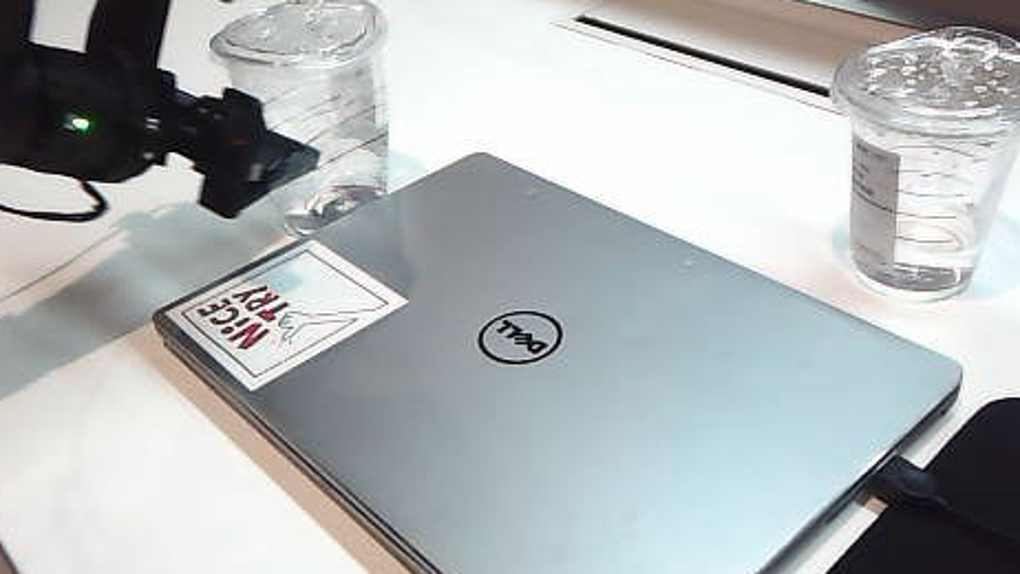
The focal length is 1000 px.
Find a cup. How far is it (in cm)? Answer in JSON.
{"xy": [941, 104], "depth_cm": 44.6}
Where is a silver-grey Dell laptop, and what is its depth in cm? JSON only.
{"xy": [572, 409], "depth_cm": 43.2}
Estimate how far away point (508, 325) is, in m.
0.483
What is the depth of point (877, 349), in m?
0.446
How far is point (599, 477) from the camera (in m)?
0.399
